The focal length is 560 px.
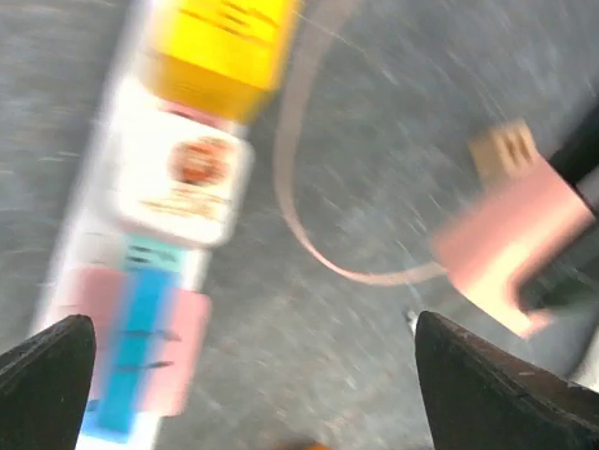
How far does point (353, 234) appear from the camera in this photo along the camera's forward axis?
0.384 m

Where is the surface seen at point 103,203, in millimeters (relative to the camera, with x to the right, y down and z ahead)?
(-111, -12, 309)

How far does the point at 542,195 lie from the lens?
0.160 meters

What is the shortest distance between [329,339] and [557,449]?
0.956 ft

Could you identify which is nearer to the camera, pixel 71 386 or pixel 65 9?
pixel 71 386

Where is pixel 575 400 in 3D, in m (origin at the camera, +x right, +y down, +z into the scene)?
(0.044, 0.028, 0.091)

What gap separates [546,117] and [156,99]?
11.72 inches

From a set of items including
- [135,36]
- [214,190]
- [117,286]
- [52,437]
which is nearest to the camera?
[52,437]

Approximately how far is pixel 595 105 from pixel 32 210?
29.2cm

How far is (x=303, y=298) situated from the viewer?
367 millimetres

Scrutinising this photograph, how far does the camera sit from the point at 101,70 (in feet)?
1.145

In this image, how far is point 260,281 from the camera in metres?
0.360

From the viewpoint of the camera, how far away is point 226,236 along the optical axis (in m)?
0.358

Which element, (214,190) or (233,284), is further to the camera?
(233,284)

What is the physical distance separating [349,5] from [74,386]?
35.3 cm

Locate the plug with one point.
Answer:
[512, 237]

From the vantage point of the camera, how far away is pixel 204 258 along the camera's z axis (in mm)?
351

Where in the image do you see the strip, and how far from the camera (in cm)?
(92, 225), 30.5 cm

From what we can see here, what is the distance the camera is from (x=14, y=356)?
0.107m
